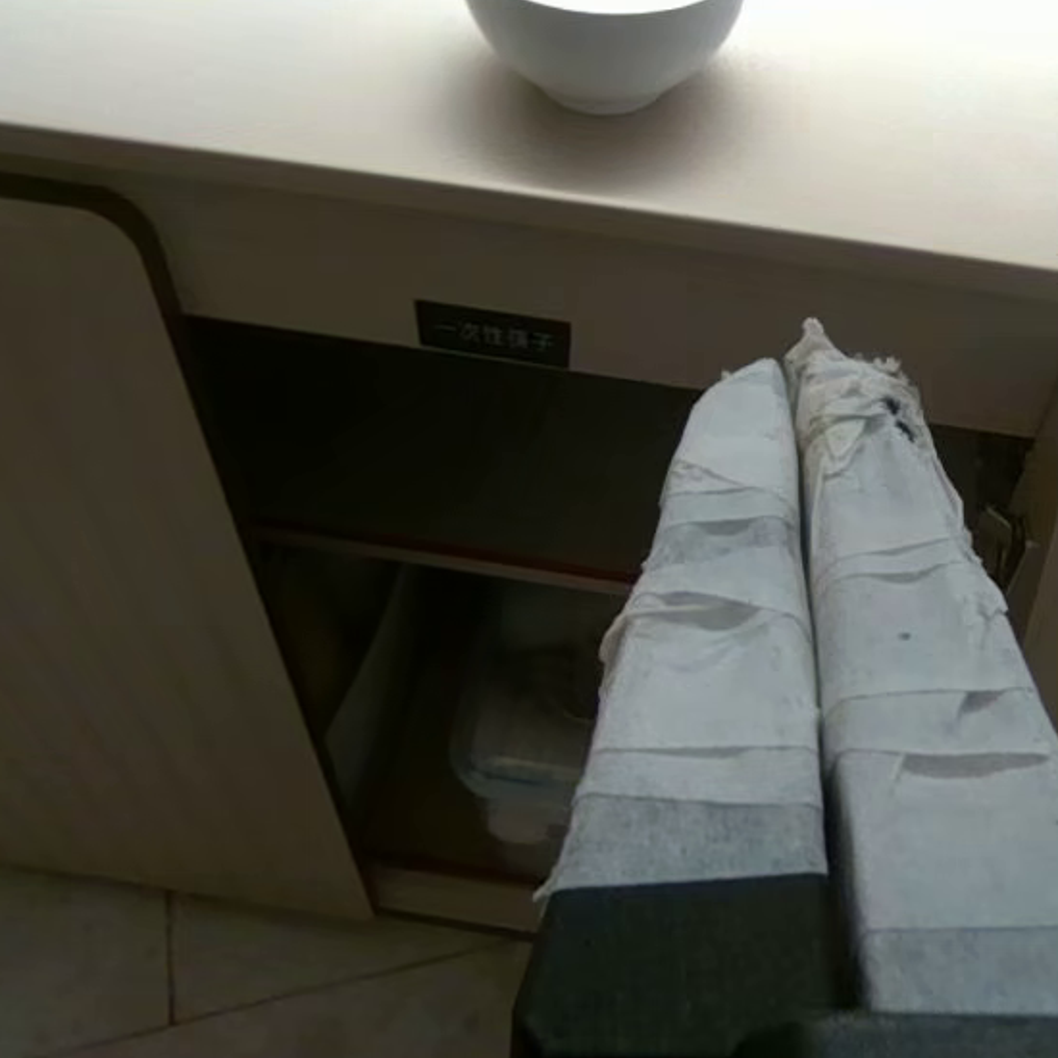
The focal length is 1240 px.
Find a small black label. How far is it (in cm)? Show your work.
Pixel: (460, 327)
Endpoints: (418, 322), (571, 346)
Span in pixels = √((571 − 418)² + (346 − 322)²) = 155 px
True span ≈ 6.8 cm
Depth = focal length × true span ÷ span in pixels = 1240 × 6.8 ÷ 155 = 54.4 cm
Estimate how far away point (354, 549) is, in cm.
88.9
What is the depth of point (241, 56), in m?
0.504
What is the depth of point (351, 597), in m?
1.030
